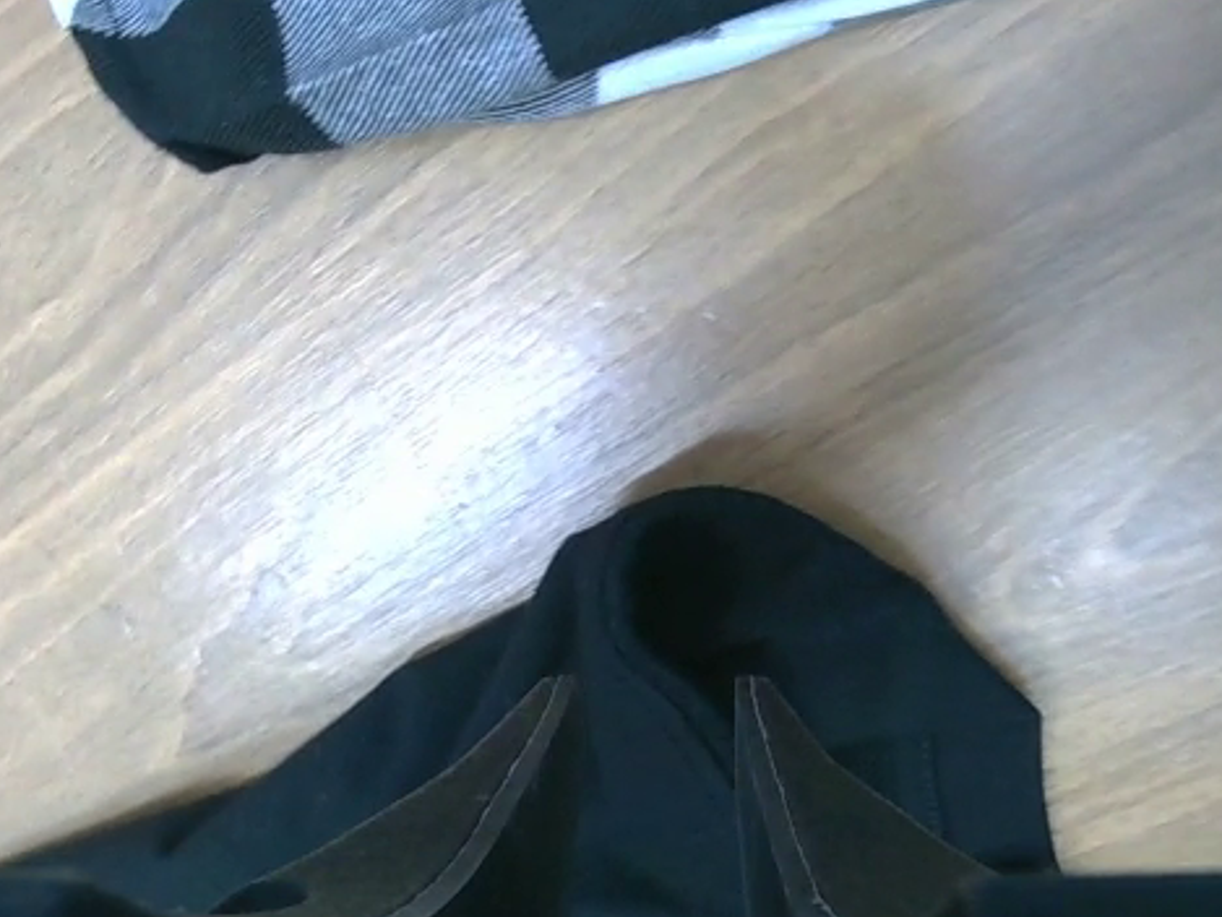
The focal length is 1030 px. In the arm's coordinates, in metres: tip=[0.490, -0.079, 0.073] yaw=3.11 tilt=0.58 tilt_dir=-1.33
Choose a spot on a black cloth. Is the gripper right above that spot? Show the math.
Black cloth: at (707, 587)
Spot straight below the gripper: (704, 596)
Gap right in the picture ≈ 0.000 m
Gap up in the picture ≈ 0.002 m
Picture right, in the arm's axes = (cos(yaw), sin(yaw)) = (cos(3.11), sin(3.11)) = (-1.000, 0.032)
Picture up, in the arm's axes = (-sin(yaw), cos(yaw)) = (-0.032, -1.000)
Move = gap right * picture right + gap up * picture up = 0.000 * (-1.000, 0.032) + 0.002 * (-0.032, -1.000) = (0.000, -0.002) m
Goal = tip + move = (0.490, -0.079) + (0.000, -0.002) = (0.490, -0.081) m
Length of the move = sqrt(0.000^2 + (-0.002)^2) = 0.002 m
Lined up (within 0.02 m)? 0.002 < 0.02, so yes
